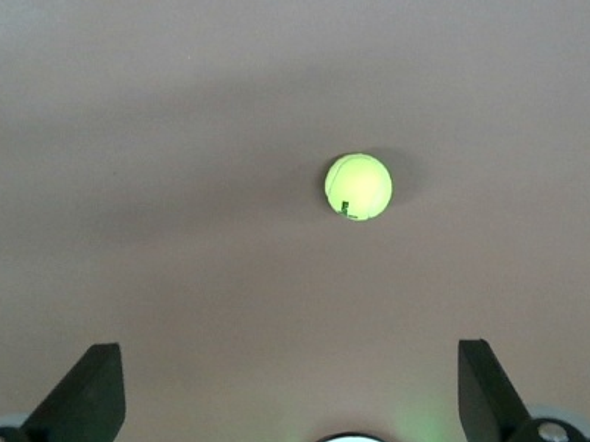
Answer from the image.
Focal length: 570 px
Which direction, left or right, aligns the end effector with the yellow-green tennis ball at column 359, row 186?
right
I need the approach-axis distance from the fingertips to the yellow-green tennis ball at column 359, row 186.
0.390 meters
